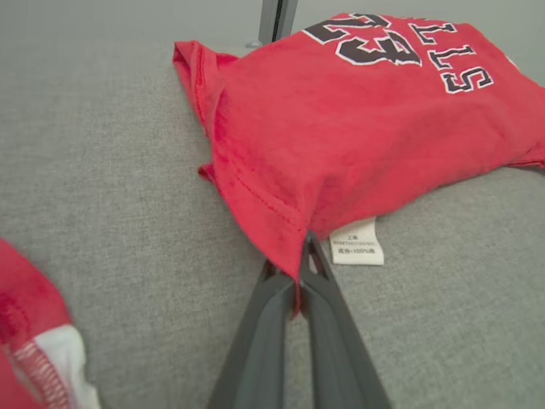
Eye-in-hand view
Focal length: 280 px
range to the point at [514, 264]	14.8 centimetres
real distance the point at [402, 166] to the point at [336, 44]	12.4 centimetres
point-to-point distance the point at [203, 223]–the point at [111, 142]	6.8 centimetres
